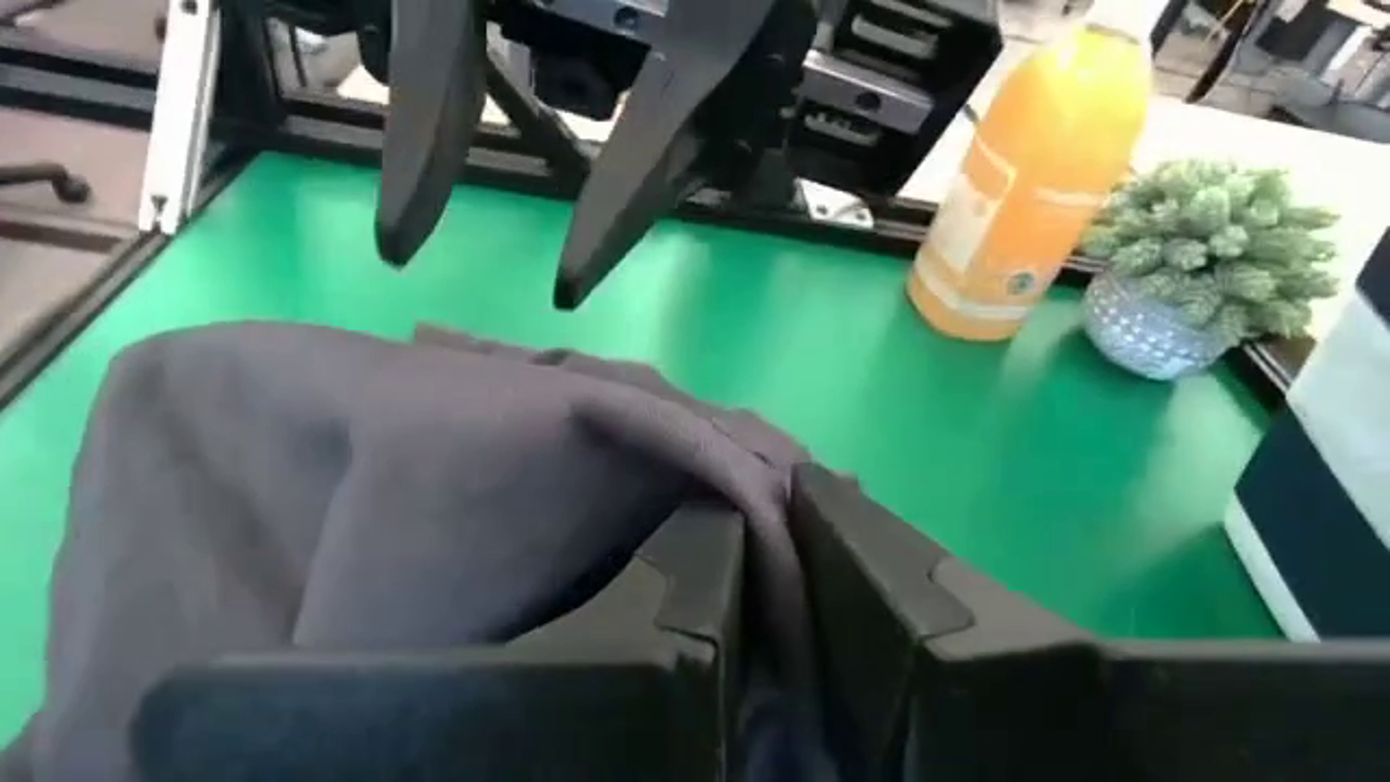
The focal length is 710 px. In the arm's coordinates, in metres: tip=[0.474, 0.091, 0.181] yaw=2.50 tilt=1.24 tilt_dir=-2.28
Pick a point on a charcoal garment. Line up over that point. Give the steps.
Charcoal garment: pixel (759, 461)
Going straight down, the gripper lands at: (758, 511)
Offset right in the picture ≈ -0.004 m
Offset up in the picture ≈ -0.002 m
Picture right, in the arm's axes = (cos(yaw), sin(yaw)) = (cos(2.50), sin(2.50)) = (-0.801, 0.598)
Picture up, in the arm's axes = (-sin(yaw), cos(yaw)) = (-0.598, -0.801)
Move = offset right × picture right + offset up × picture up = -0.004 × (-0.801, 0.598) + (-0.002) × (-0.598, -0.801) = (0.004, -0.001) m
Goal = tip + move = (0.474, 0.091) + (0.004, -0.001) = (0.478, 0.090) m
Length of the move = √(0.004² + (-0.001)²) = 0.004 m
Lined up to begin with (within 0.02 m)? 0.004 < 0.02, so yes
